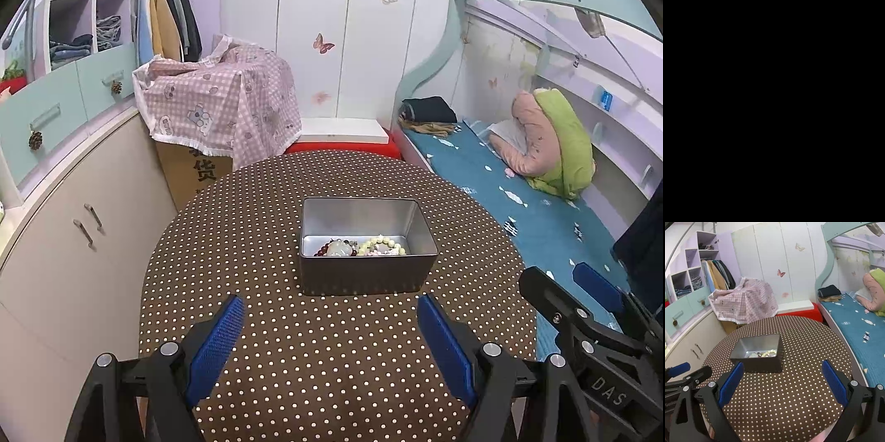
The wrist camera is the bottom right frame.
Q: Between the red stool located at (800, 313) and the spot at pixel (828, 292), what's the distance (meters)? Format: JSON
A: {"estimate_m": 0.514}
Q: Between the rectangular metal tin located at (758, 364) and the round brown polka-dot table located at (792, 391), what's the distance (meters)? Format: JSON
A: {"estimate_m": 0.112}
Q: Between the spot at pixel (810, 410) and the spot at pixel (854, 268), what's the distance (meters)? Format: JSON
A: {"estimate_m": 1.989}
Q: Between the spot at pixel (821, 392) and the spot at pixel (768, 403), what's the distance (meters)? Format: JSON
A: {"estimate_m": 0.129}
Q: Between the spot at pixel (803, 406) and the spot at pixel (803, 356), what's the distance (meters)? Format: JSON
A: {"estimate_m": 0.156}
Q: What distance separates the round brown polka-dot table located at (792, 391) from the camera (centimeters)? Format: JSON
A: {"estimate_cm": 22.4}
